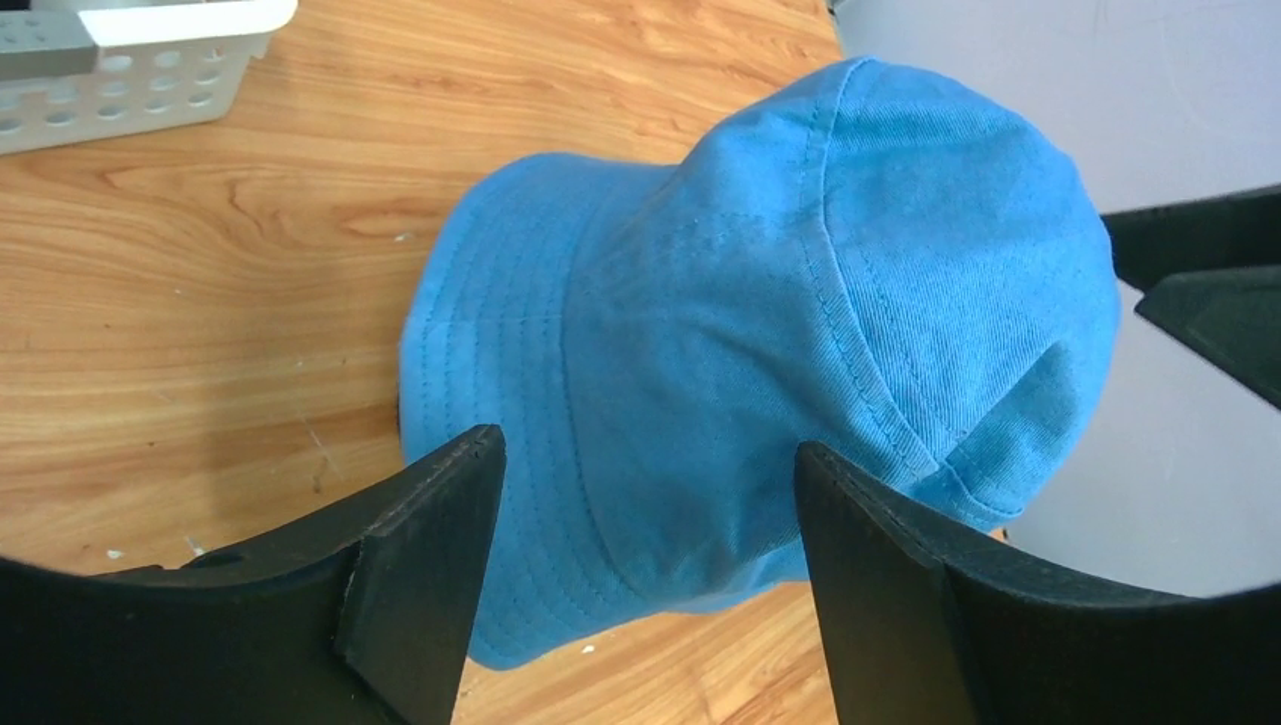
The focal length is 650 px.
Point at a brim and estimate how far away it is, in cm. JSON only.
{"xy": [482, 355], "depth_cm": 18.6}
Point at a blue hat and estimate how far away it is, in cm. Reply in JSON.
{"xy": [834, 286], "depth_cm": 14.0}
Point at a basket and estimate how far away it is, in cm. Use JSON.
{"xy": [114, 71], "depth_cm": 20.4}
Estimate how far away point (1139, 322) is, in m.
0.603
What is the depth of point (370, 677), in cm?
8.2
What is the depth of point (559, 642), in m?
0.185
